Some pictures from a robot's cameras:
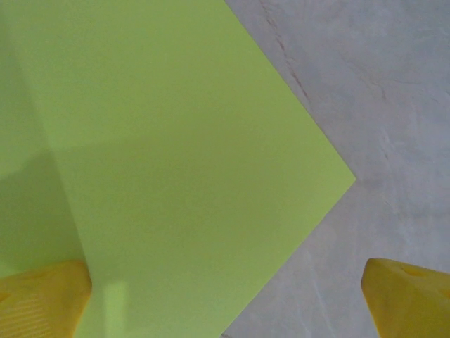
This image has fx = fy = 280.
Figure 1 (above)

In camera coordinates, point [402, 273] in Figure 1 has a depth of 76 millimetres.
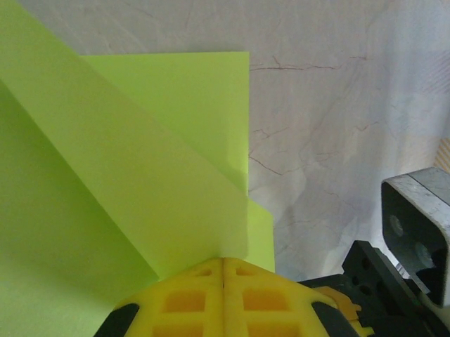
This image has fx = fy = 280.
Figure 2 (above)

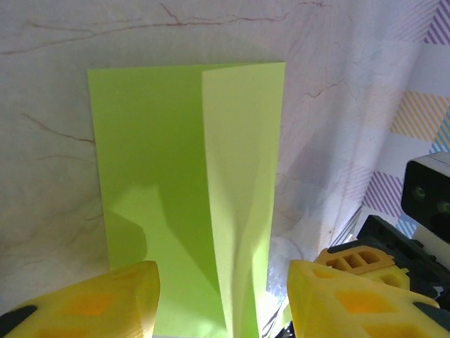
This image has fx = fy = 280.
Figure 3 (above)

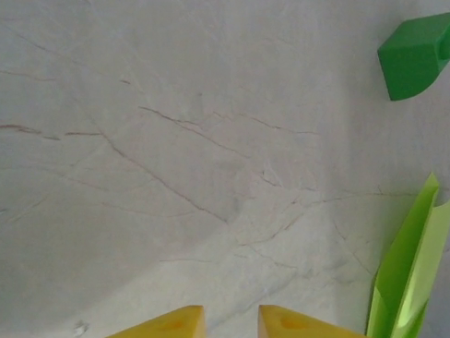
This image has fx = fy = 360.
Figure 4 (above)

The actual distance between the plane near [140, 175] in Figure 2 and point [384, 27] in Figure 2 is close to 204 millimetres.
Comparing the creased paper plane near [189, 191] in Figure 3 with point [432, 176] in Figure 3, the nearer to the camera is the creased paper plane near [189, 191] in Figure 3.
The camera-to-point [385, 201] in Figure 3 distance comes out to 623 millimetres.
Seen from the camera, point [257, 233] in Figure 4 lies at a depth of 154 millimetres.
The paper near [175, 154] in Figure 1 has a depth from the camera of 97 millimetres.
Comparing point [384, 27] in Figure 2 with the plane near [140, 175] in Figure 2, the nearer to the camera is the plane near [140, 175] in Figure 2.
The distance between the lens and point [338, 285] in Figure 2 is 146 millimetres.
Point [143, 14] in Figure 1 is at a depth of 87 millimetres.
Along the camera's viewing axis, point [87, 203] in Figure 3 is 74 millimetres out.
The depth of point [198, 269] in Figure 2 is 80 millimetres.
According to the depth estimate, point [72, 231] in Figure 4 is 107 millimetres from the camera.
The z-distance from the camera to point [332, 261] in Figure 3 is 177 millimetres.
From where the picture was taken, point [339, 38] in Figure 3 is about 174 millimetres away.
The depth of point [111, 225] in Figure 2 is 75 millimetres.
